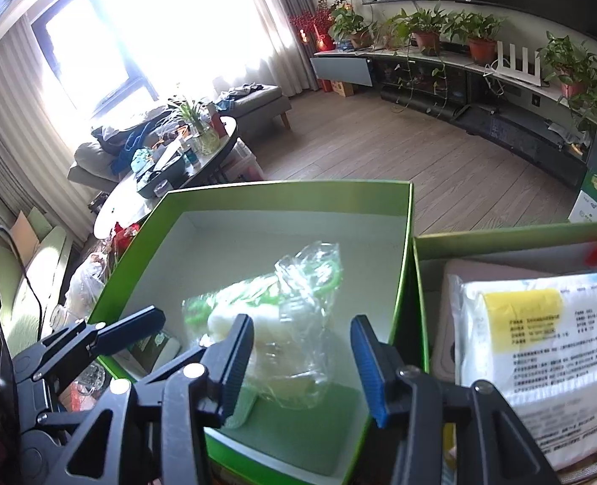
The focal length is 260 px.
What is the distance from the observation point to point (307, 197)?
8.04 inches

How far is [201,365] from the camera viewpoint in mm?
70

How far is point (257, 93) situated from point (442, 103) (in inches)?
42.31

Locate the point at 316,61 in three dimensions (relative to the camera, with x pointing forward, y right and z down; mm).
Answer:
(1680, 137, -1430)

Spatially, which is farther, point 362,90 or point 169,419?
point 362,90

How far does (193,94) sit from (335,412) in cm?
230.5

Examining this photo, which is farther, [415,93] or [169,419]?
[415,93]

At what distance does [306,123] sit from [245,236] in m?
1.592

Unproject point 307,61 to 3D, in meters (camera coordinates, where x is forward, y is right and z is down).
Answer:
(1.833, 0.067, -1.557)

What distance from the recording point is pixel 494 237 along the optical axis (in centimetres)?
12.0

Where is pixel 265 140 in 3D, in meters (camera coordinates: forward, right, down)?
(1.625, -0.218, -0.679)

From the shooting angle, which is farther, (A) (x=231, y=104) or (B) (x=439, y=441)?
(A) (x=231, y=104)

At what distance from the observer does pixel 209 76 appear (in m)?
1.749

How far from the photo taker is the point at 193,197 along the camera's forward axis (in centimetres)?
26.2

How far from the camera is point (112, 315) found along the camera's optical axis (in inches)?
8.53

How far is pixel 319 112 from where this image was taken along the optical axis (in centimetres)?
170.6

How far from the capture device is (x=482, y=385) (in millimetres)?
58

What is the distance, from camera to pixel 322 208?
0.207 metres

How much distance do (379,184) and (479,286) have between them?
9.6cm

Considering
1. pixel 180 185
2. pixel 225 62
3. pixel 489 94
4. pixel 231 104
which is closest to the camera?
pixel 180 185

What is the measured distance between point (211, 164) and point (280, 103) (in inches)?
37.69

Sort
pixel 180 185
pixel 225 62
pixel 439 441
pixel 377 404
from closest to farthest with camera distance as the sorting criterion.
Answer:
pixel 439 441 → pixel 377 404 → pixel 180 185 → pixel 225 62

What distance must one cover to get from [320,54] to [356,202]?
2.006 m
